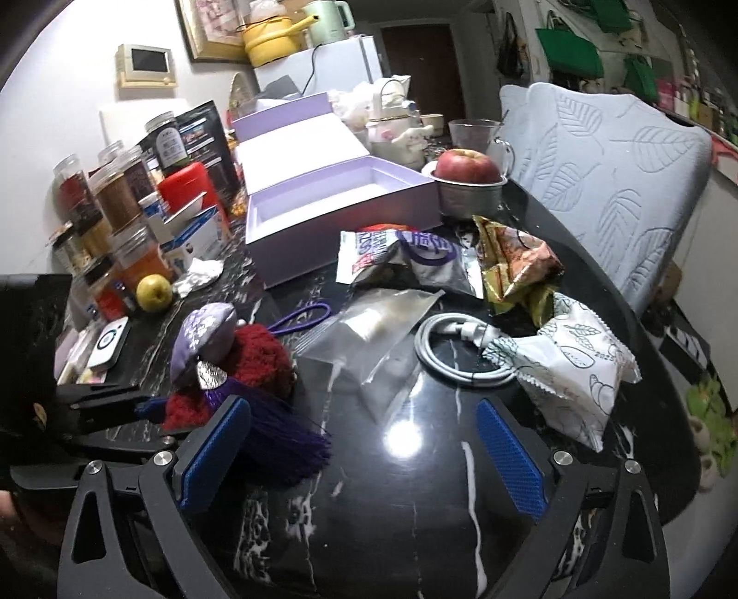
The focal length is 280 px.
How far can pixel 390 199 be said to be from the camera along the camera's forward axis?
284 mm

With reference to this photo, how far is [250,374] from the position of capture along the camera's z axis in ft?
0.504

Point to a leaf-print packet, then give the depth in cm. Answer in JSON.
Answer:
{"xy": [572, 368], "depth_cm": 10.8}

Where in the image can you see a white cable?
(461, 350)

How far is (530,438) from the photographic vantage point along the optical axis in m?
0.075

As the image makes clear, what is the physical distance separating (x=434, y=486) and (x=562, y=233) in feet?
1.019

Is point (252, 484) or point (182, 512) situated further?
point (252, 484)

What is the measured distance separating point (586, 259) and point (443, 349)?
20.3 cm

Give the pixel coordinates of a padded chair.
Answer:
[613, 184]

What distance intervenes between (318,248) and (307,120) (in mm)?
439

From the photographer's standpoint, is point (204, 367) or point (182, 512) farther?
point (204, 367)

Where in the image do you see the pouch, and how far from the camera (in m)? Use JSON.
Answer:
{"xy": [203, 331], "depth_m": 0.140}

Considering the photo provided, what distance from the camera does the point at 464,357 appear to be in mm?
186

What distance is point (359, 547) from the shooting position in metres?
0.111

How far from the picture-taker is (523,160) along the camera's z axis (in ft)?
1.585

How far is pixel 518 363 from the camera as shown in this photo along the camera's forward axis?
131 millimetres

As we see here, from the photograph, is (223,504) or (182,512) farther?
(223,504)

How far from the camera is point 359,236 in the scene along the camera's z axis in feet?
0.796

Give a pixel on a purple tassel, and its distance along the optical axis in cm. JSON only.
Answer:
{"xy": [281, 442], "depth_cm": 14.1}

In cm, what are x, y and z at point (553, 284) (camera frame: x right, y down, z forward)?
(13.5, -2.1, 16.9)

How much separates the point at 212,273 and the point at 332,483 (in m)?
0.310

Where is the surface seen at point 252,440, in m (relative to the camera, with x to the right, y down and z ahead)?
(-0.060, 0.068, 0.135)

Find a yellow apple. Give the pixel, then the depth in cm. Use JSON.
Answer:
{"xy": [154, 291], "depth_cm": 30.0}
